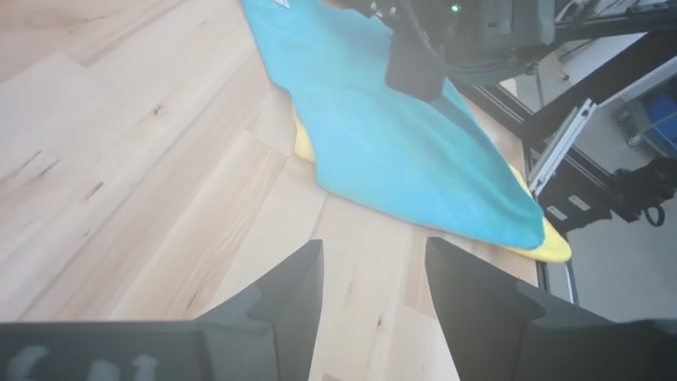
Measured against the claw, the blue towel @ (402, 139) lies right.
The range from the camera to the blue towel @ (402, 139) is 37cm.
